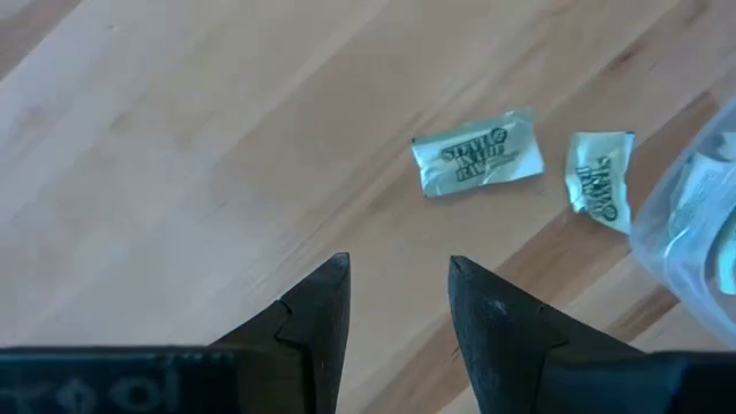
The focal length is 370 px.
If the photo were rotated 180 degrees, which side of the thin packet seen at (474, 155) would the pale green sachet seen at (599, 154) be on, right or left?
left

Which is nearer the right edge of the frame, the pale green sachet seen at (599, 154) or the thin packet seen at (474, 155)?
the pale green sachet

